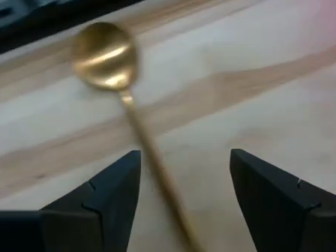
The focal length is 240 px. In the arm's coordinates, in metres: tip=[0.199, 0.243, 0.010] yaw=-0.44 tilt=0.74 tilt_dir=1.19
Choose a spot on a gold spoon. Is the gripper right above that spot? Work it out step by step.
Gold spoon: at (105, 57)
Where the gripper would land: (188, 169)
Gap right in the picture: about -0.046 m
Gap up in the picture: about 0.065 m
Picture right, in the arm's axes = (cos(yaw), sin(yaw)) = (cos(-0.44), sin(-0.44)) = (0.905, -0.426)
Picture up, in the arm's axes = (-sin(yaw), cos(yaw)) = (0.426, 0.905)
Move = gap right * picture right + gap up * picture up = -0.046 * (0.905, -0.426) + 0.065 * (0.426, 0.905) = (-0.014, 0.078) m
Target = tip + move = (0.199, 0.243) + (-0.014, 0.078) = (0.185, 0.321) m
Length of the move = sqrt((-0.014)^2 + 0.078^2) = 0.079 m
Lined up (within 0.02 m)? 0.079 >= 0.02, so no
